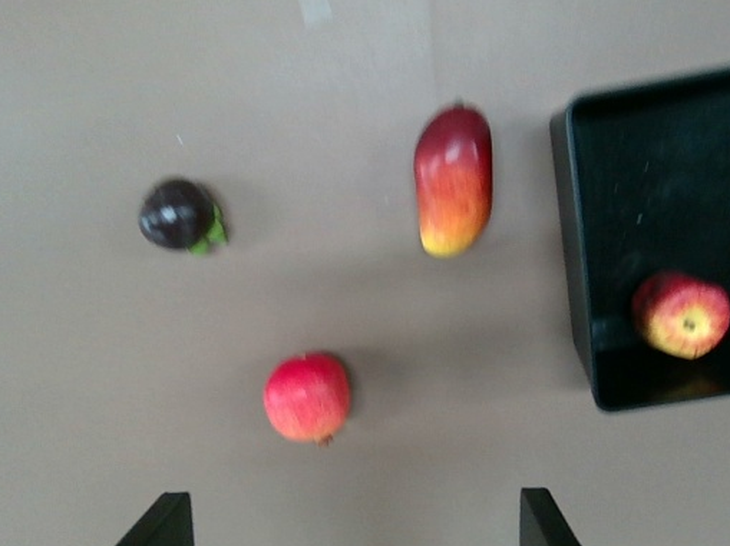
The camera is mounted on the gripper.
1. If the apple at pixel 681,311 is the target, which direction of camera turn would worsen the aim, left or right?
Left
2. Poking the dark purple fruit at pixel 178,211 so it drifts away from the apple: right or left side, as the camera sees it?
Right
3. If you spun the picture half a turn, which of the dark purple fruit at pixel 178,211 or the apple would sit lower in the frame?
The dark purple fruit
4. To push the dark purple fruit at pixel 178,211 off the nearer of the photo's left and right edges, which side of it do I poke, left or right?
Right
